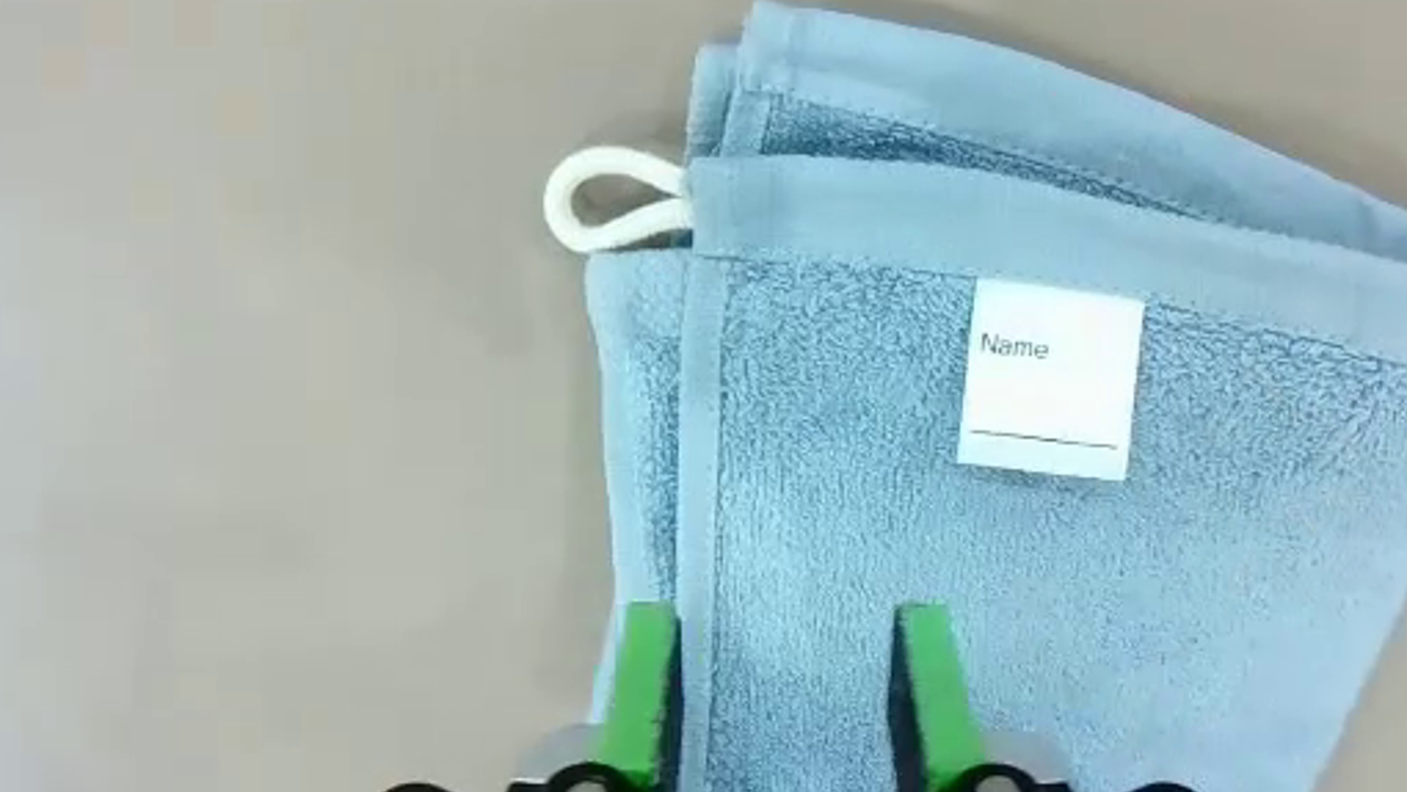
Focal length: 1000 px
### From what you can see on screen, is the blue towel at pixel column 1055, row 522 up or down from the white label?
Down.

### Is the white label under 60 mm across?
Yes.

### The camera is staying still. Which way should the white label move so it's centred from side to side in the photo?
Left.

